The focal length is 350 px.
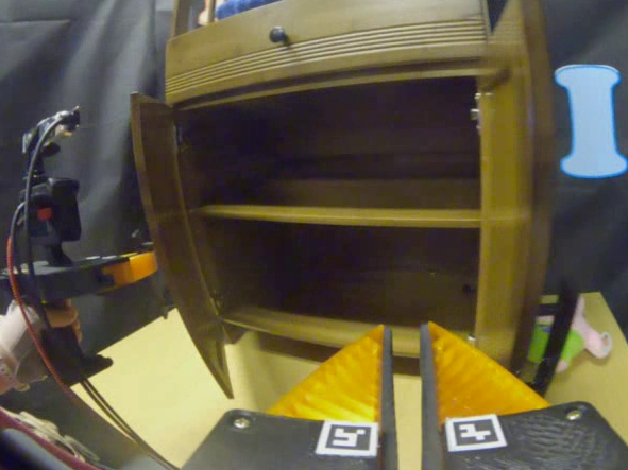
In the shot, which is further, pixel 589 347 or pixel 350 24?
pixel 589 347

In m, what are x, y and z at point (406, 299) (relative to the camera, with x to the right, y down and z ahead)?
(0.201, 0.170, 0.731)

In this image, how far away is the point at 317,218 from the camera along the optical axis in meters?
0.495

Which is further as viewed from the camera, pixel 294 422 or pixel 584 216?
pixel 584 216

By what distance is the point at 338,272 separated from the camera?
36.80 inches

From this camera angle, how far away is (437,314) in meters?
0.647

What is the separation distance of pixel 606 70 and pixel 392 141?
551 millimetres

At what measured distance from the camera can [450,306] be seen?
2.182ft

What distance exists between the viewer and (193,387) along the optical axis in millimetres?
604

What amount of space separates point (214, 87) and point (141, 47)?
60.2 centimetres

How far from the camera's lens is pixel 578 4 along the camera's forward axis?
1.349 feet

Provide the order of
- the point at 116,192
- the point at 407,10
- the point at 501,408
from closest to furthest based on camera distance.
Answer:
the point at 501,408
the point at 407,10
the point at 116,192

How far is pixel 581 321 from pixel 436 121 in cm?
54.9

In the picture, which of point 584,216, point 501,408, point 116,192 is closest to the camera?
point 501,408

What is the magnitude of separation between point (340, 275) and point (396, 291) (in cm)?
18.8

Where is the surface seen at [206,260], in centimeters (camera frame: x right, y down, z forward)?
(-22.3, 6.4, 67.6)

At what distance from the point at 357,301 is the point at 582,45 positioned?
869mm

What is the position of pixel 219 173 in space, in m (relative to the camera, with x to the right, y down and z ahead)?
(-0.202, -0.138, 0.682)

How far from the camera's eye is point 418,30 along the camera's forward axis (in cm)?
31.7

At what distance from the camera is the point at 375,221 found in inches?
17.79

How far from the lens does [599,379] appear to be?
402mm

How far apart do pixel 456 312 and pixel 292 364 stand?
0.376 meters

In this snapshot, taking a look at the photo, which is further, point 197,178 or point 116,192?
point 116,192
